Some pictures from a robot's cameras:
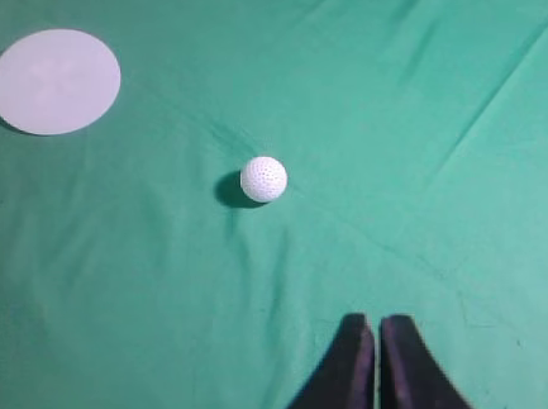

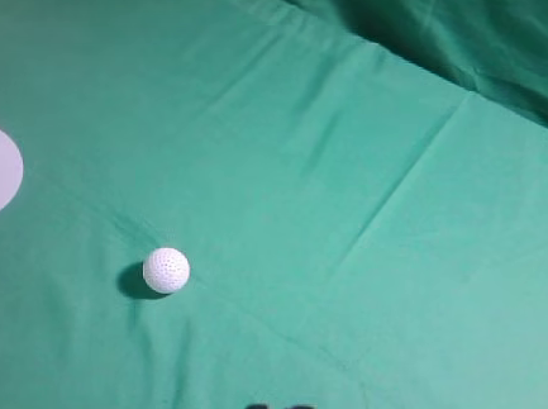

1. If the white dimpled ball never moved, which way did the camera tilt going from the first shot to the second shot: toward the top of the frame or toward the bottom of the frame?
toward the top of the frame
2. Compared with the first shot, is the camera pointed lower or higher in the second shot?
higher
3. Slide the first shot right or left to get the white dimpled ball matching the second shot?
left
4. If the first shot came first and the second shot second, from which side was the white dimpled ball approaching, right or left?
right
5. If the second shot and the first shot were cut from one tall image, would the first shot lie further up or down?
down
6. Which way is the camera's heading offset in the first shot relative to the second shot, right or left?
left
